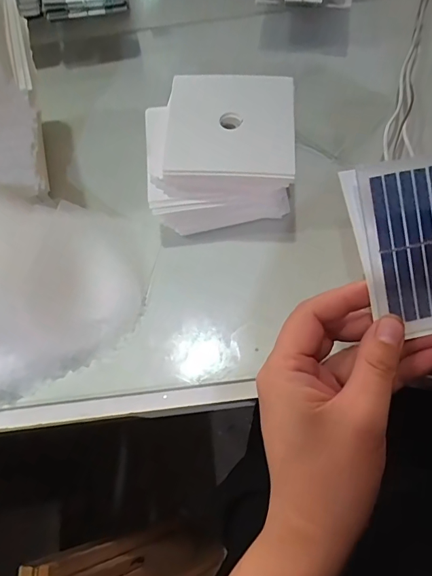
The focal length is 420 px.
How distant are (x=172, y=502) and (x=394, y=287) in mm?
941

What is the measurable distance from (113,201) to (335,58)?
28.0 centimetres

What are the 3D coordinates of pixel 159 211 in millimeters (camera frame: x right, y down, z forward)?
(-44, -60, 330)

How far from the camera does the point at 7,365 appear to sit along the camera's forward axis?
0.303 meters

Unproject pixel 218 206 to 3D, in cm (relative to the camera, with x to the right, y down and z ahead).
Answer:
(0.2, -6.4, 32.9)

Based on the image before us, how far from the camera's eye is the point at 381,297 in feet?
0.737

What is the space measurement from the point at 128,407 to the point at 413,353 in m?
0.201

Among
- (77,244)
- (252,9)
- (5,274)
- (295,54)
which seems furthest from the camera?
(295,54)

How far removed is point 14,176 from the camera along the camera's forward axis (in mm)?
343

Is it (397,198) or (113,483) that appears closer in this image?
(397,198)

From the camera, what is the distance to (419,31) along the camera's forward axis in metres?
0.429

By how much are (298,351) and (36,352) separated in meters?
0.198

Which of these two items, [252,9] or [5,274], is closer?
[5,274]

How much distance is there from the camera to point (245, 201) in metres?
0.326

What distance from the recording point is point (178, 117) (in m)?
0.348

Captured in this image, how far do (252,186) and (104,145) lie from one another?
7.23 inches

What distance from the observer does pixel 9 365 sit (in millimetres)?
303

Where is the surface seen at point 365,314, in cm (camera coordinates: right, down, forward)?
(8.3, 1.5, 23.4)

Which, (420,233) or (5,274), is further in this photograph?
(5,274)

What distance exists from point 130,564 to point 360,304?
66.7cm

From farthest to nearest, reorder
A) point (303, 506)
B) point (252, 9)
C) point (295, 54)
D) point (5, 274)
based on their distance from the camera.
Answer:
point (295, 54), point (252, 9), point (5, 274), point (303, 506)

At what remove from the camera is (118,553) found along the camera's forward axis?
687 millimetres

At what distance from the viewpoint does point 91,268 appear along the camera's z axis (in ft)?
1.090
